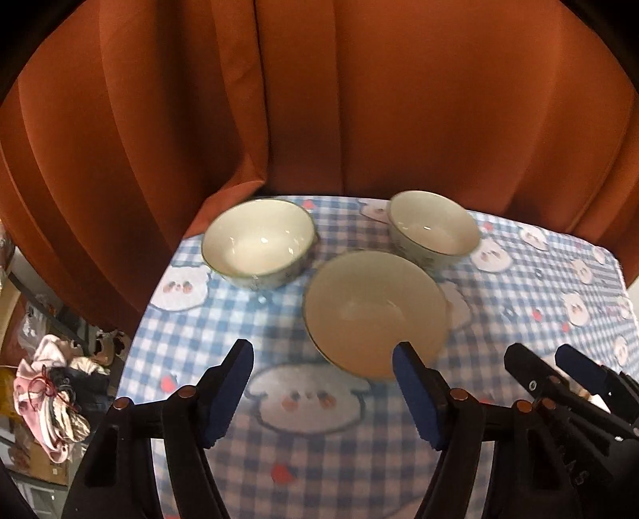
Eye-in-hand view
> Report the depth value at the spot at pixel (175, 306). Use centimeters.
27.3 cm
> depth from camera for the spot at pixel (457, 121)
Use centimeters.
26.4 cm
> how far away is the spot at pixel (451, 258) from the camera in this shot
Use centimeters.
23.7 cm
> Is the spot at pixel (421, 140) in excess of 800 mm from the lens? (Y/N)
N
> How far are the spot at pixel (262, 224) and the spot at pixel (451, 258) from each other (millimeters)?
224 mm
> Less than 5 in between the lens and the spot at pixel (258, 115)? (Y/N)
N
